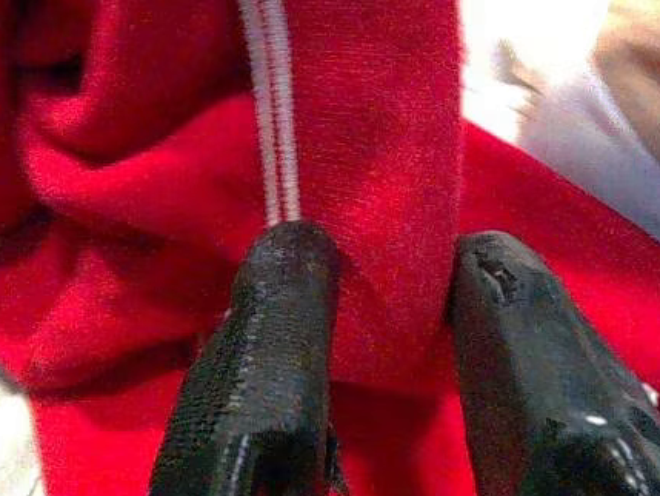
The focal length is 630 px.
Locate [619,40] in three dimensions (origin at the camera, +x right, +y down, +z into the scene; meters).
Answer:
(0.080, -0.057, 0.168)

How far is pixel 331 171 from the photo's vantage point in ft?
0.322

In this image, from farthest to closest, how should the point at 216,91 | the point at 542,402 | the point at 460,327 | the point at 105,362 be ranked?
the point at 105,362 > the point at 216,91 > the point at 460,327 > the point at 542,402

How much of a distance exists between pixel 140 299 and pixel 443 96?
9.8cm

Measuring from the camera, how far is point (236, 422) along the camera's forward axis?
0.059 m

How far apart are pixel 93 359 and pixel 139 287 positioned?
28mm

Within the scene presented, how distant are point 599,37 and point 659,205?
2.05 inches

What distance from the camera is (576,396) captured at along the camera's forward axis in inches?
2.42

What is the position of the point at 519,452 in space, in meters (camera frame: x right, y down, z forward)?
(0.019, 0.020, 0.063)

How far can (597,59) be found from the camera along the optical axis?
0.567 ft

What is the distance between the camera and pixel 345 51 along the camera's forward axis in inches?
3.58

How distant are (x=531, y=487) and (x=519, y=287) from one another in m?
0.023

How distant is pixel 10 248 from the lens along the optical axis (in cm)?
20.3

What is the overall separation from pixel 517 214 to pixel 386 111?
0.089m

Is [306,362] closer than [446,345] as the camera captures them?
Yes

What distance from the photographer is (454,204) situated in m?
0.090

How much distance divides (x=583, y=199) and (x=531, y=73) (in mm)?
56

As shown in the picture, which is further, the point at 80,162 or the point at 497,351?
the point at 80,162

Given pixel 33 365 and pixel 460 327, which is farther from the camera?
pixel 33 365

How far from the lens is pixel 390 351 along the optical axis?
10.4 centimetres

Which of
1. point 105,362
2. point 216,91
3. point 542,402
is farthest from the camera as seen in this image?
point 105,362

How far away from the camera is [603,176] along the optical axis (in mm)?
171

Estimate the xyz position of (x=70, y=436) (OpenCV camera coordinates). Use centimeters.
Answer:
(-6.8, 4.9, 16.9)
